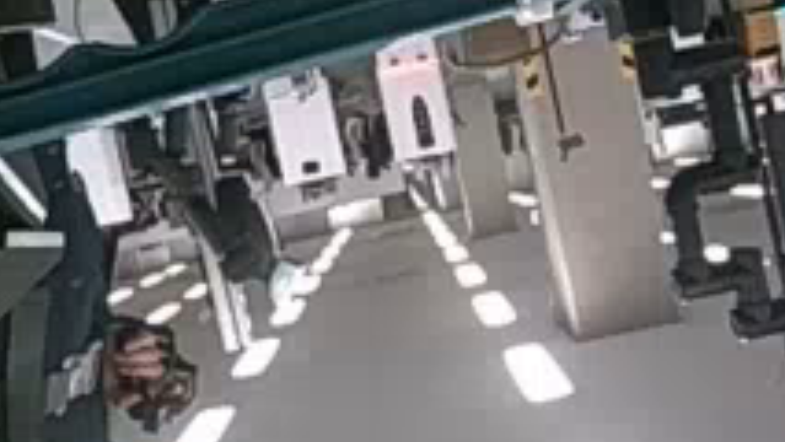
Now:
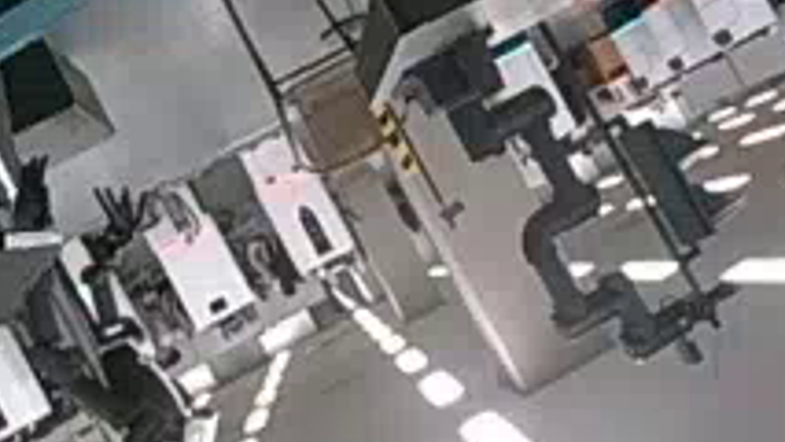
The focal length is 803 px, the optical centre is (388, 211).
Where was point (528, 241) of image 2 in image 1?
[673, 192]
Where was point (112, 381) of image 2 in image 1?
[220, 207]
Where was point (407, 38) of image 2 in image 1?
out of view
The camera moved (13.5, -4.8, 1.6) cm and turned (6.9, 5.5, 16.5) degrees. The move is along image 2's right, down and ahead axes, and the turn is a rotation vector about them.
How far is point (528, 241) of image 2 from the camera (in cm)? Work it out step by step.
In image 1: (673, 192)
Lens distortion: small
Corrected for the turn = (673, 192) rotated by (-6.9, -5.5, -16.5) degrees = (587, 220)
Parallax in x = 587 − 528 = 59 px
Pixels from centre = 587 − 388 = 199 px
Depth = (focal length × move right − pixels from centre × move ahead) / parallax = (803 × 13.5 − 199 × 1.6) / 59 = (10840.5 − 318.4) / 59 = 10522.1 / 59 = 178.3 cm
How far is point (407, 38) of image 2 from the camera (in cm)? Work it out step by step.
In image 1: out of view, so can't triangulate
Estimated depth ≈ 142.3 cm
